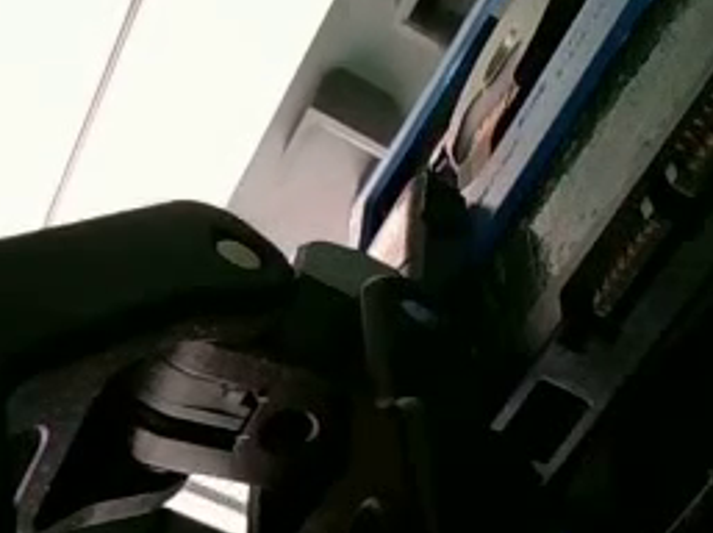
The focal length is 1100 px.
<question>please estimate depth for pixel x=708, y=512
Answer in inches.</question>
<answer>Close to 4.5 inches.</answer>
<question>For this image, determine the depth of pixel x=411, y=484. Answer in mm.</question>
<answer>Roughly 90 millimeters from the viewpoint.</answer>
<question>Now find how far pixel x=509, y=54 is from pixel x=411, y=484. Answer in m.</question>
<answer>~0.114 meters</answer>
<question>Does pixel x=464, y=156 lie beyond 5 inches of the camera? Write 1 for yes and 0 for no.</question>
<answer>1</answer>
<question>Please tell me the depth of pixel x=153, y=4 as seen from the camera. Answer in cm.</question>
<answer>44.1 centimeters.</answer>
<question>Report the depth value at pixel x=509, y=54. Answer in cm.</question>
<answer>Its depth is about 18.8 centimeters.</answer>
